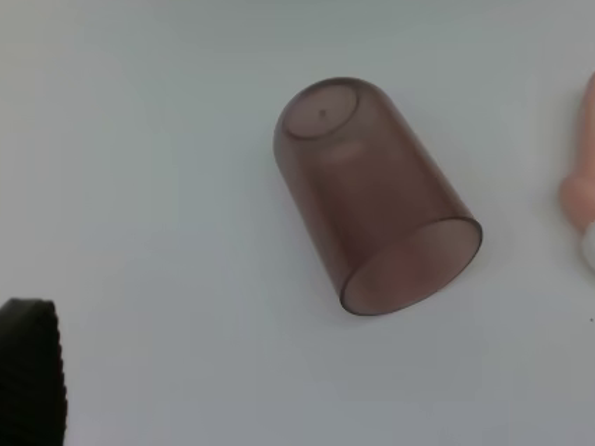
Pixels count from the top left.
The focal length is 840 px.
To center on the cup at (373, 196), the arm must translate right.
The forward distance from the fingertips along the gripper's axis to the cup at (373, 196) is 191 millimeters.
